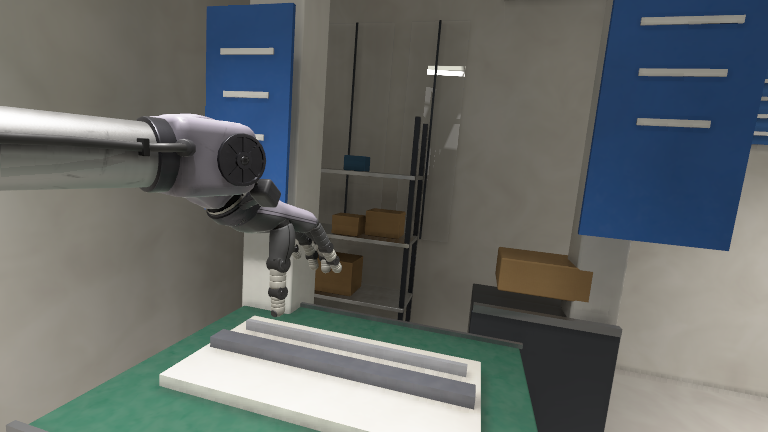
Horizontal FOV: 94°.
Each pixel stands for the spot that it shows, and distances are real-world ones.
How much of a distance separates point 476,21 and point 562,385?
9.078 ft

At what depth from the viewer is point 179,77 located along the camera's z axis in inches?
92.04

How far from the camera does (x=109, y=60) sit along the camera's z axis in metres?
1.900

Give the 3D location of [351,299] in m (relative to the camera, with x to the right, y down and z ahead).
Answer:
(-0.255, 0.656, 2.800)

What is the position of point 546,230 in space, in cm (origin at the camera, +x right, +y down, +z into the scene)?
(138.2, 12.3, 303.1)

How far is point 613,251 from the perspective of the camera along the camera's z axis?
174.2 cm

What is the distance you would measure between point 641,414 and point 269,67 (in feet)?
10.206

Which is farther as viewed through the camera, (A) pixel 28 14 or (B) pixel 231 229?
(B) pixel 231 229

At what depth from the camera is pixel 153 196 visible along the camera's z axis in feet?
7.375

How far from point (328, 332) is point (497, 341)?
75.9cm

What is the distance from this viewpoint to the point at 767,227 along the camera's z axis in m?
2.634

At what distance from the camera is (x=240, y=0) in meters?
2.808

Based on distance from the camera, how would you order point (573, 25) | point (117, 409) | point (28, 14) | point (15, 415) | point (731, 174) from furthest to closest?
point (573, 25), point (15, 415), point (28, 14), point (731, 174), point (117, 409)

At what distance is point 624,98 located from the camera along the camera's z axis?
4.211ft

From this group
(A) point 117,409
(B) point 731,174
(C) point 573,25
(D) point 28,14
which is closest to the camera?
(A) point 117,409

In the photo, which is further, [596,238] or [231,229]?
[231,229]

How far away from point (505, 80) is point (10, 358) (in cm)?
352.9

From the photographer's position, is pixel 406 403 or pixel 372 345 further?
pixel 372 345

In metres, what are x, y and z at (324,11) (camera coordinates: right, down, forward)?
(-0.294, -1.011, 1.761)

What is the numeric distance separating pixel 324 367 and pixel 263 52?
4.013 feet

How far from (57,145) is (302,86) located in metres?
1.548

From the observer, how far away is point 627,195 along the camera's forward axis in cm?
131.4

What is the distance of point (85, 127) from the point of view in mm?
219
